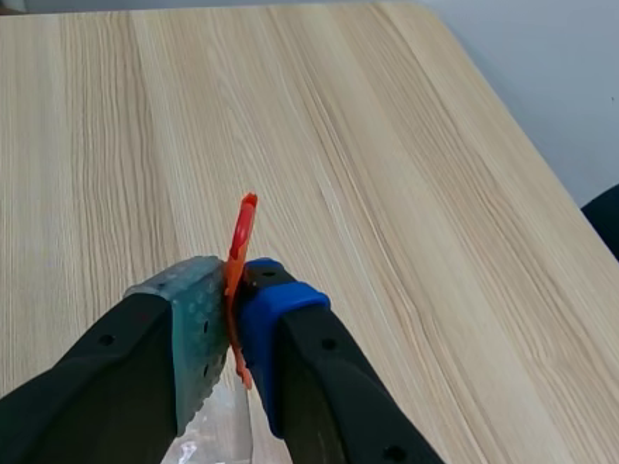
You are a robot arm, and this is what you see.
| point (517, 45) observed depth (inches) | 29.8 |
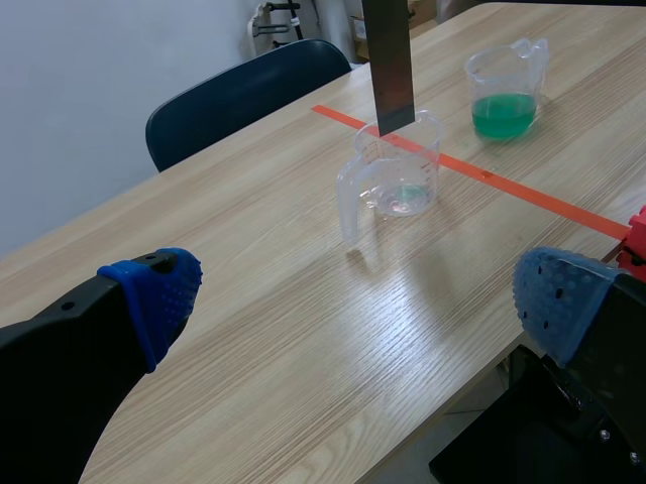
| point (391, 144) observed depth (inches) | 17.9 |
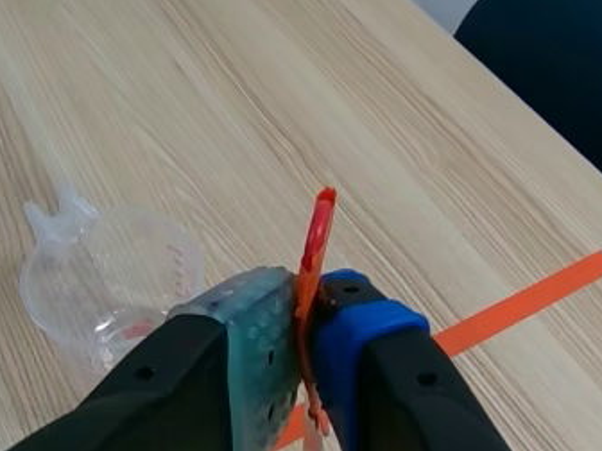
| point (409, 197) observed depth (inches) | 21.6 |
